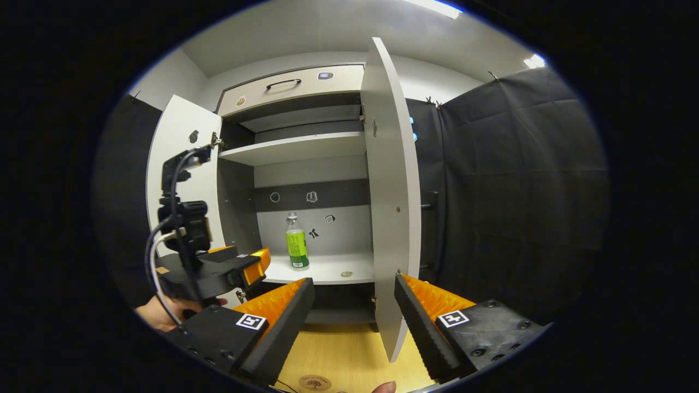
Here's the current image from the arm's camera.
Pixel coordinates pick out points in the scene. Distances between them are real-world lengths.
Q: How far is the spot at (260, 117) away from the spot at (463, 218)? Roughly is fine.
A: 121 centimeters.
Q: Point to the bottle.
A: (296, 243)
